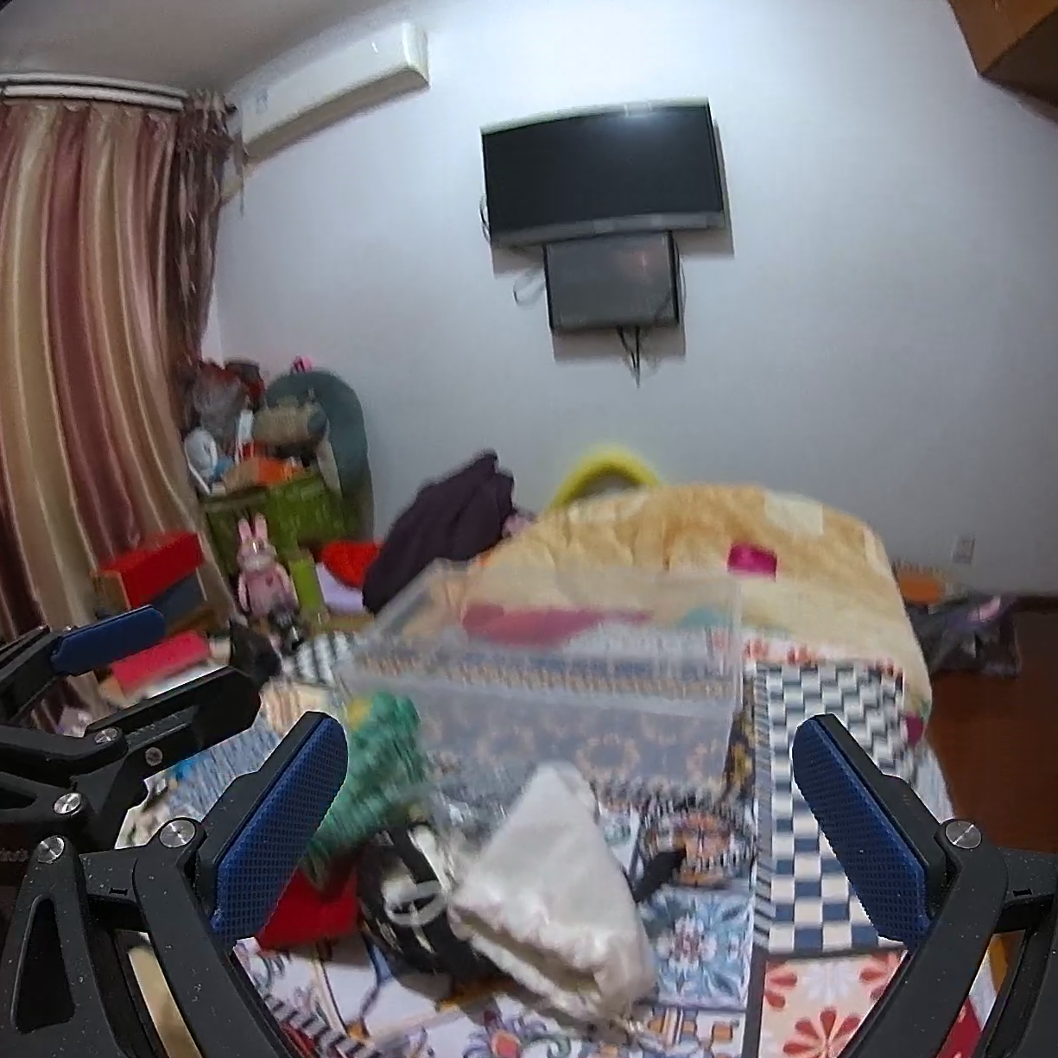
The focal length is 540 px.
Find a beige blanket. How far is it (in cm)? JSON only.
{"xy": [833, 594], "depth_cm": 75.4}
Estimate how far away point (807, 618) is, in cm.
69.1
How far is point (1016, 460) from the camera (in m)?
1.335
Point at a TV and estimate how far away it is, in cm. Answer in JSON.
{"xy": [617, 169], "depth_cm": 125.5}
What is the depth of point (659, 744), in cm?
28.7
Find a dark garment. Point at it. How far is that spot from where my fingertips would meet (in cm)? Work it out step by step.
Where the fingertips would meet: pixel (571, 720), depth ≈ 12.9 cm
Dark garment: pixel (454, 520), depth ≈ 106.1 cm
Forward = object depth - fingertip depth = 106.1 - 12.9 = 93.2 cm
Right of the fingertips ≈ -22.7 cm
Down from the fingertips ≈ -14.3 cm
Distance = √(forward² + right² + down²) = √(93.2² + (-22.7)² + (-14.3)²) = 97.0 cm
